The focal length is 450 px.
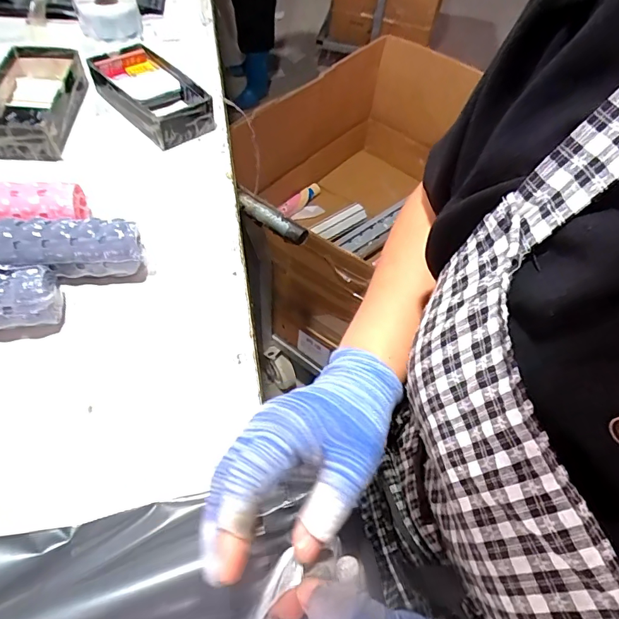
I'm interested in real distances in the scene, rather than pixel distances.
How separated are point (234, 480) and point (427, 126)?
5.409 ft

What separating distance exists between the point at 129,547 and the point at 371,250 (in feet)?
3.658

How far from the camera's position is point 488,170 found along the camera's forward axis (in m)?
0.234

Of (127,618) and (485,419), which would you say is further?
(127,618)

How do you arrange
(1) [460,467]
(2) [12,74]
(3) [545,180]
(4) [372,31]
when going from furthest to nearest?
(4) [372,31]
(2) [12,74]
(1) [460,467]
(3) [545,180]

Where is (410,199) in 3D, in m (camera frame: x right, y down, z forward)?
(0.089, -0.096, 0.390)

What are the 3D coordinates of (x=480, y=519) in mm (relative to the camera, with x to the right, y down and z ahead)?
(83, 103, 218)

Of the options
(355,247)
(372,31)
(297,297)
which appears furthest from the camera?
(372,31)

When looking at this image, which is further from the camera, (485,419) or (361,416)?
(361,416)

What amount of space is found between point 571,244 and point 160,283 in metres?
0.468

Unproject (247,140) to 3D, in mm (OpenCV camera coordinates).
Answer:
(-162, -445, 1174)

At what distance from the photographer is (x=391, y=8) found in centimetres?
201.2

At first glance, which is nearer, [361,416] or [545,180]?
[545,180]

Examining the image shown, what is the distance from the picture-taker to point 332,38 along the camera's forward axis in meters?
2.117

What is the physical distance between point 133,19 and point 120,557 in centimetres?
90.8

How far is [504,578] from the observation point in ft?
0.660

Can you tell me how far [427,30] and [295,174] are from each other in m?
1.357

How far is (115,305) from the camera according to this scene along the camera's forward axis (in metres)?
0.533

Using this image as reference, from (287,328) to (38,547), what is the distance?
2.722 ft

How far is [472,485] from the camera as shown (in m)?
0.223

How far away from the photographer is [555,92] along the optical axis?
0.200 metres

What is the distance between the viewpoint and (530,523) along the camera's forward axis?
7.46 inches

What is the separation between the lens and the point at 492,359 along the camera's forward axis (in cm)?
21.1
